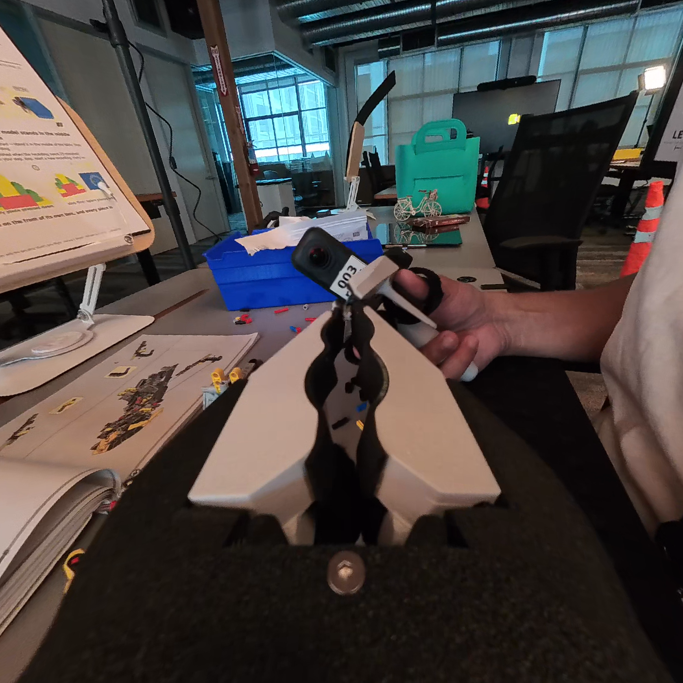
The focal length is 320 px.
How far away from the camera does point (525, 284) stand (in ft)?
3.84

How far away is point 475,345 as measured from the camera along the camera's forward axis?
248 millimetres

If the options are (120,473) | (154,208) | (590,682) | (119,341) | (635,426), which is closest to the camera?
(590,682)

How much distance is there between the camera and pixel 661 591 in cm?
13.9

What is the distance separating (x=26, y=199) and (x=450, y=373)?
0.53 meters

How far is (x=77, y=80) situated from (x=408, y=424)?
5.30 m

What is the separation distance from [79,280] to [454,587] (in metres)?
4.43

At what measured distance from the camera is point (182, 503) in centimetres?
6.3

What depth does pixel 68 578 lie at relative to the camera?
0.19m

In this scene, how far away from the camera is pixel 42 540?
0.653ft

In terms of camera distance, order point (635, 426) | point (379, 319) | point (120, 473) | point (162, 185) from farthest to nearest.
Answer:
point (162, 185) > point (120, 473) > point (635, 426) > point (379, 319)

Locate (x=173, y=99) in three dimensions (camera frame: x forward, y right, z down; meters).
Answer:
(4.813, -2.409, -3.494)

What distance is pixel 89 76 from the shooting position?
3706mm

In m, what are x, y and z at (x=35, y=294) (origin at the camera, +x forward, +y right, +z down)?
(2.740, -2.529, -0.385)

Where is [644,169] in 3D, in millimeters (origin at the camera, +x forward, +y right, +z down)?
(587, 571, -322)

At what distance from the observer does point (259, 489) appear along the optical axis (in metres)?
0.07

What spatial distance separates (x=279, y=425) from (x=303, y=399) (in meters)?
0.01

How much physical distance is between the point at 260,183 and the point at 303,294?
530.0 centimetres

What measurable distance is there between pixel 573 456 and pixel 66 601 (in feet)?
0.85

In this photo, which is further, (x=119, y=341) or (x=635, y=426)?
(x=119, y=341)

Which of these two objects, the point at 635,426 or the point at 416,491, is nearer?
the point at 416,491

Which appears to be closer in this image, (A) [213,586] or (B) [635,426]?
(A) [213,586]

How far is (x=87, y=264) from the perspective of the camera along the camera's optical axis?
44.5 cm
